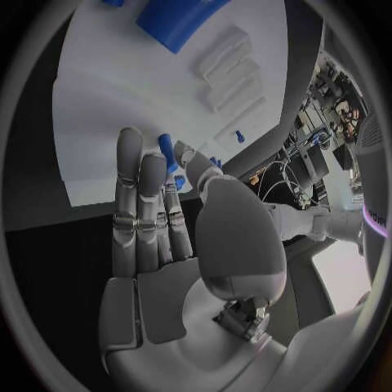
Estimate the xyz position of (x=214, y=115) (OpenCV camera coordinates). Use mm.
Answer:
(32, -96, 147)

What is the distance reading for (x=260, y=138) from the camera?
293mm

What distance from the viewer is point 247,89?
117mm

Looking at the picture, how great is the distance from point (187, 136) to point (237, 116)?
0.317 ft

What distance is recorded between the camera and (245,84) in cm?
11.0

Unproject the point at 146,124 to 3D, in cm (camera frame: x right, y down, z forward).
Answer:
(-5.4, -6.6, 11.0)

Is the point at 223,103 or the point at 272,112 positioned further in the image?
the point at 272,112

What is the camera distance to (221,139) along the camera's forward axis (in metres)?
0.205

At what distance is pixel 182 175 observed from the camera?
28.5cm

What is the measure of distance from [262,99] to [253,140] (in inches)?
5.88

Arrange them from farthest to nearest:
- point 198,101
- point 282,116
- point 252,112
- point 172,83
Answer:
point 282,116
point 252,112
point 198,101
point 172,83

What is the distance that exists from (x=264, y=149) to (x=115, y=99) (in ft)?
1.723

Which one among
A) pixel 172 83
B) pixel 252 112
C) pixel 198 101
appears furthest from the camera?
pixel 252 112

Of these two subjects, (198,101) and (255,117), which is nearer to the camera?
(198,101)

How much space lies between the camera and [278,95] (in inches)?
5.46

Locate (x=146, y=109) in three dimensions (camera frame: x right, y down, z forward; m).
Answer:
(-0.048, -0.072, 0.094)

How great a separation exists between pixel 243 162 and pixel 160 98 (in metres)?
0.451

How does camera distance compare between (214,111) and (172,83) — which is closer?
(172,83)

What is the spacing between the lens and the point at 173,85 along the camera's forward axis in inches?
3.45

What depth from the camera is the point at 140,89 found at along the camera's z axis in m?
0.075

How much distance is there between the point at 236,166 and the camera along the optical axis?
1.525 ft

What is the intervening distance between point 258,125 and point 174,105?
0.683ft

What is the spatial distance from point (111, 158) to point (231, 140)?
232 millimetres
